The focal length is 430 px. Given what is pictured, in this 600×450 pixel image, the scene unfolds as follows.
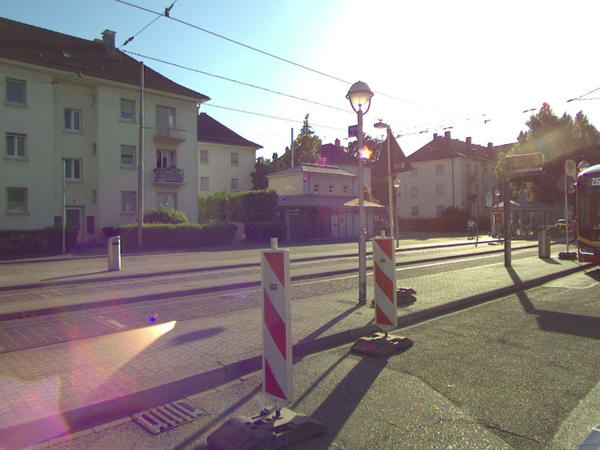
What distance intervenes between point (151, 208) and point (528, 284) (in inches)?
917

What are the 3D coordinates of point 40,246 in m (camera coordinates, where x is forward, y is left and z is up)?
(19.65, 12.46, -0.99)

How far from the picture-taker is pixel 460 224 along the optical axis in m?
54.5

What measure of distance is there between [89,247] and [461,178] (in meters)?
52.8

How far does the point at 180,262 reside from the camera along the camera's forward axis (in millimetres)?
15676

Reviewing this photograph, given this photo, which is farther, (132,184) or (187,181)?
(187,181)

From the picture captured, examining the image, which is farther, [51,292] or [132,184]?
[132,184]

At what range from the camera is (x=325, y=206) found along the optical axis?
1368 inches

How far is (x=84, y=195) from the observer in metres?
25.4

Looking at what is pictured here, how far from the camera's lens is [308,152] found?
62.7 meters

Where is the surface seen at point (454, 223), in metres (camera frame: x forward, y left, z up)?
(54.16, -18.48, 0.25)

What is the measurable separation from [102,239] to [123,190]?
3293mm

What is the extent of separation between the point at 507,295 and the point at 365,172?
4.06 m

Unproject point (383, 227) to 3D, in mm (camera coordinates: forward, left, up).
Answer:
(41474, -7779, -239)

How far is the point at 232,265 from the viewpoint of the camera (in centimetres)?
1498

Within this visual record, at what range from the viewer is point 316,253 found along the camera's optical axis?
19.1m

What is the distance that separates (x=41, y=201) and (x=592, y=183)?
25.1 metres

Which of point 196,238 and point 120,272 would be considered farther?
point 196,238

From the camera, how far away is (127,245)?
23.2 m

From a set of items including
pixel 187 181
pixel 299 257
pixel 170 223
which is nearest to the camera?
pixel 299 257

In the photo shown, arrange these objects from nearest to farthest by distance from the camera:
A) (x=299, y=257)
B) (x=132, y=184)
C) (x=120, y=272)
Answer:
(x=120, y=272) < (x=299, y=257) < (x=132, y=184)

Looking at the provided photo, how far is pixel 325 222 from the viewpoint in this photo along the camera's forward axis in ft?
117

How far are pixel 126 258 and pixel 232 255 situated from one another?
15.2 feet
